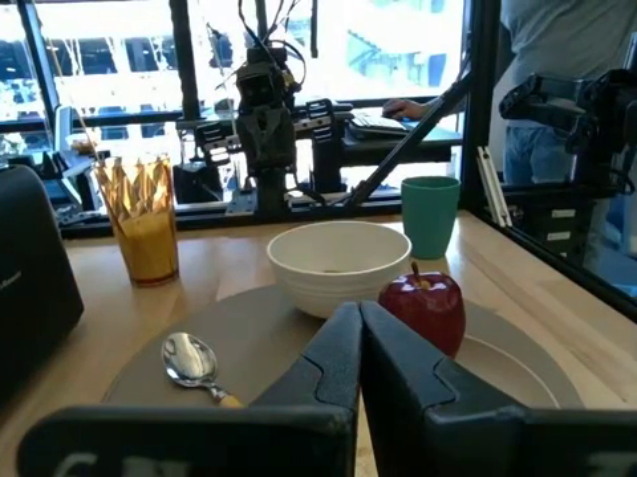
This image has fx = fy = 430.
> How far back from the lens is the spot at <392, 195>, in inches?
32.7 inches or so.
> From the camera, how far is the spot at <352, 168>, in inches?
I'd estimate 49.8 inches.
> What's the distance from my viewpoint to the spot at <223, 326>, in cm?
It's roughly 46.1 centimeters from the lens.
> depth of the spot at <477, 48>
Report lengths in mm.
I'd estimate 707 millimeters.
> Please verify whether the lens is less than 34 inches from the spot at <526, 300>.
Yes
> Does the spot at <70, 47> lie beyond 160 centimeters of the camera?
Yes
